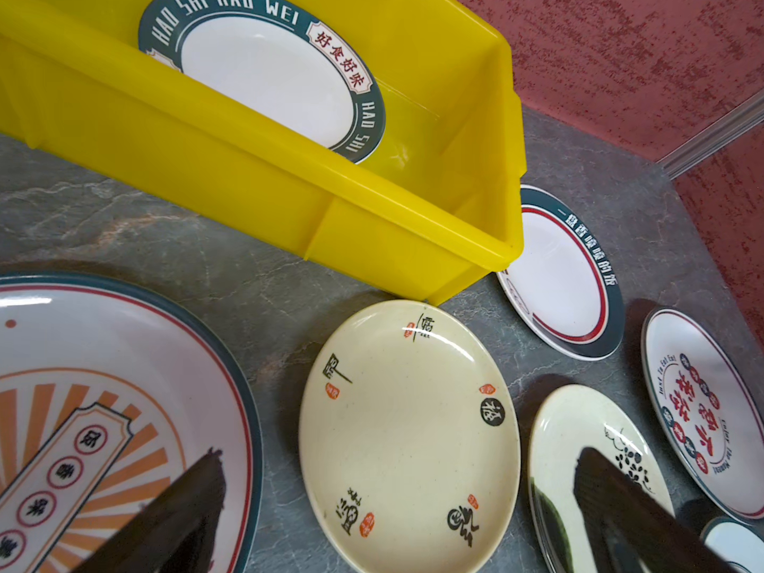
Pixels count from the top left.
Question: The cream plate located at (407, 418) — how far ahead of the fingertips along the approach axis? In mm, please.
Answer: In the pointing direction, the distance still to close between the jaws and the cream plate located at (407, 418) is 105 mm.

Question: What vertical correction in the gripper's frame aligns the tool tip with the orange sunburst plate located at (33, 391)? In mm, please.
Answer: The gripper's vertical error to the orange sunburst plate located at (33, 391), expressed in its own frame, is 27 mm down.

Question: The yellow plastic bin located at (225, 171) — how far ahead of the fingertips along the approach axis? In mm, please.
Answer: In the pointing direction, the distance still to close between the jaws and the yellow plastic bin located at (225, 171) is 129 mm.

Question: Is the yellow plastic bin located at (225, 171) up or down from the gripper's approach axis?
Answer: In the end effector's frame, pointing straight at the yellow plastic bin located at (225, 171) requires the gripper to move up.

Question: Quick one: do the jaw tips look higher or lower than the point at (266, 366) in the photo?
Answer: In the photo, the jaw tips appear lower than the point at (266, 366).

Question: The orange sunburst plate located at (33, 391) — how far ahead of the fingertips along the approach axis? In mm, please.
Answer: In the pointing direction, the distance still to close between the jaws and the orange sunburst plate located at (33, 391) is 56 mm.

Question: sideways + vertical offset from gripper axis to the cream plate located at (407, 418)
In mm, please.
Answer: In the tool frame, pointing the fingers straight at the cream plate located at (407, 418) calls for a shift of 7 mm right and 99 mm down.

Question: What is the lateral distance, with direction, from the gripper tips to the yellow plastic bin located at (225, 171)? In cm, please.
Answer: I need to move sideways to line up with the yellow plastic bin located at (225, 171), and the move is 9.0 cm left.

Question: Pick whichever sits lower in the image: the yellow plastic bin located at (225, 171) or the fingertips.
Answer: In the image, the fingertips appear lower than the yellow plastic bin located at (225, 171).

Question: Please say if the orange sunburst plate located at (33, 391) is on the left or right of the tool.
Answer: To grasp the orange sunburst plate located at (33, 391), the jaws have to slide left.

